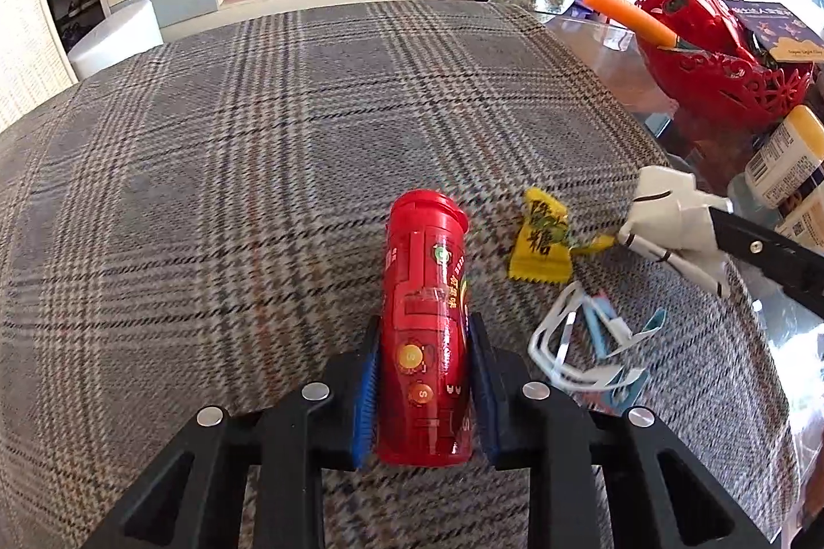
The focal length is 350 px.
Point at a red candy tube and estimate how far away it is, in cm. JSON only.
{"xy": [426, 319], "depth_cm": 10.0}
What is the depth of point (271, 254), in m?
0.142
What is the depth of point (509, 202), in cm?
17.1
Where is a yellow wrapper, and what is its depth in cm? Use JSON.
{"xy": [540, 241], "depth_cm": 14.8}
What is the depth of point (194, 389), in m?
0.107
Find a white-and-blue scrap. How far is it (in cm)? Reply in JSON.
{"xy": [595, 328], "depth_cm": 13.8}
